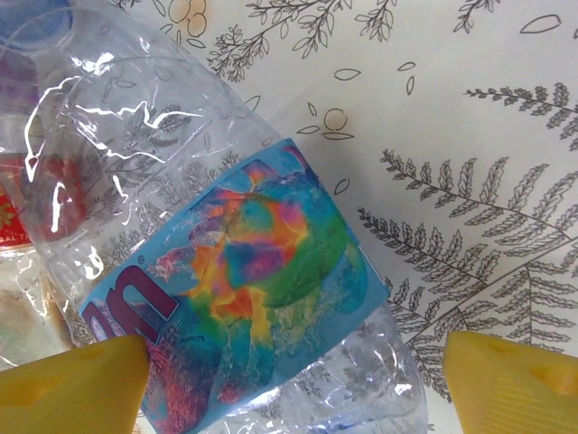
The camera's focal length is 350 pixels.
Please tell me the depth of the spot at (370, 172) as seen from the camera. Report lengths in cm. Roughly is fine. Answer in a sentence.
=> Relative to the camera, the spot at (370, 172) sits at a depth of 11 centimetres.
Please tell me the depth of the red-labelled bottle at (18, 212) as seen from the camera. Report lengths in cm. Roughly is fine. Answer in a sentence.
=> Relative to the camera, the red-labelled bottle at (18, 212) sits at a depth of 15 centimetres.
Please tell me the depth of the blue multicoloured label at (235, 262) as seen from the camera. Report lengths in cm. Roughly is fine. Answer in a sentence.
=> Relative to the camera, the blue multicoloured label at (235, 262) sits at a depth of 8 centimetres.
